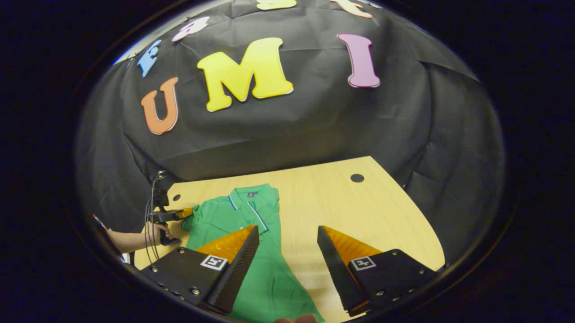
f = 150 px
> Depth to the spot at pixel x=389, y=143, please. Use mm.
around 564 mm
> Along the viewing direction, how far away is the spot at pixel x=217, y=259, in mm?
around 66 mm
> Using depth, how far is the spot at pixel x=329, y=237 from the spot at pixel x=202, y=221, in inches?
around 18.1 in
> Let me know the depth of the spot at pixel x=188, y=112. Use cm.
around 47.0 cm
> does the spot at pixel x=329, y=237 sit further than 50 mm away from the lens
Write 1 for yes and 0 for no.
1
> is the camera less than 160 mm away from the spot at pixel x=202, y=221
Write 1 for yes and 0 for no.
0
